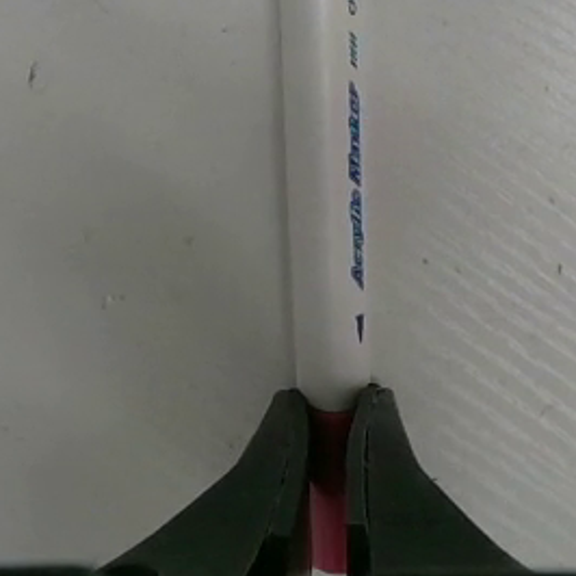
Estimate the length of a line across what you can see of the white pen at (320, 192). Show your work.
Real span ~ 1.2 cm
Edges: (289, 193), (362, 191)
Span in pixels = sqrt((362 - 289)**2 + (193 - 191)**2) = 73 px
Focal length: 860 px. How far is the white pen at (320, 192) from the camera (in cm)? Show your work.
Depth = focal length * real span / span in pixels = 860 * 1.2 / 73 = 14.1 cm
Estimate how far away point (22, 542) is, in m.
0.164
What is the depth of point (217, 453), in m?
0.156
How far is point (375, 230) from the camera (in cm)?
14.5
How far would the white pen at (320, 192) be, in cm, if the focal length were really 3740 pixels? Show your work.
Depth = focal length * real span / span in pixels = 3740 * 1.2 / 73 = 61.5 cm
